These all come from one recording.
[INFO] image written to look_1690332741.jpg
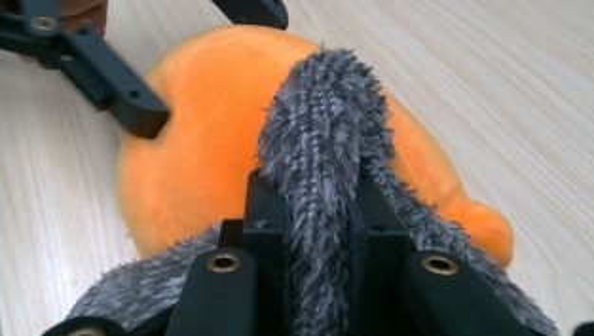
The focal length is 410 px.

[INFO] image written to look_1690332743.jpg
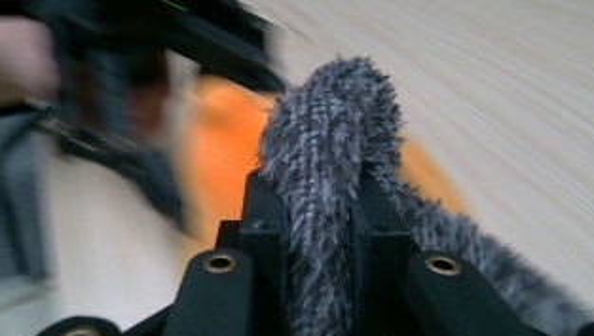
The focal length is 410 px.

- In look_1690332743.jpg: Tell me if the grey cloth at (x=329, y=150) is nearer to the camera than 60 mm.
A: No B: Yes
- A
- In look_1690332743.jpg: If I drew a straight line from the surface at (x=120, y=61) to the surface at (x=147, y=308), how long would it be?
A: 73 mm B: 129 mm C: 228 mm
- B
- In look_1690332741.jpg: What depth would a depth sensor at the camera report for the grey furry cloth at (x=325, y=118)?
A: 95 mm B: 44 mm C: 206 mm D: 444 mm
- A
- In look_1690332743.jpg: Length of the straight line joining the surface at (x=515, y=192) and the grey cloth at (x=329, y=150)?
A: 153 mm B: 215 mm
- B
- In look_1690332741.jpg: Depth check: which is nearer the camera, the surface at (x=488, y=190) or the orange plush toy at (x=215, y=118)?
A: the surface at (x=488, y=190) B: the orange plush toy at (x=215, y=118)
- B
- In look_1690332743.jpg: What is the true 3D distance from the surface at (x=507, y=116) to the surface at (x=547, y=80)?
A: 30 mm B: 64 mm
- B
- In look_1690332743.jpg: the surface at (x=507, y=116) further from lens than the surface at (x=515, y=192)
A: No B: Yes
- B
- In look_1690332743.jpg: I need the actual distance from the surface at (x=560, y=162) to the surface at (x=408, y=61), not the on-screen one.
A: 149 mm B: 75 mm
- A
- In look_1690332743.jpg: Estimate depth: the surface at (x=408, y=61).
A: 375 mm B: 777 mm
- A
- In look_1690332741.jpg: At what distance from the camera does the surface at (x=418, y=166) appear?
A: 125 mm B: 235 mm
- A
